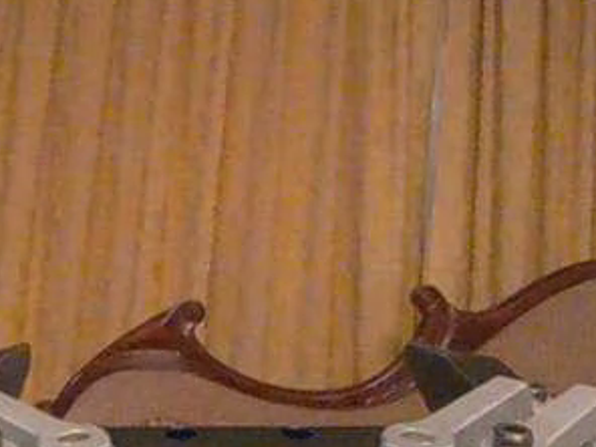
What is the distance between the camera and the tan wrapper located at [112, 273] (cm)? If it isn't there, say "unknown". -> unknown
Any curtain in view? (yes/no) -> yes
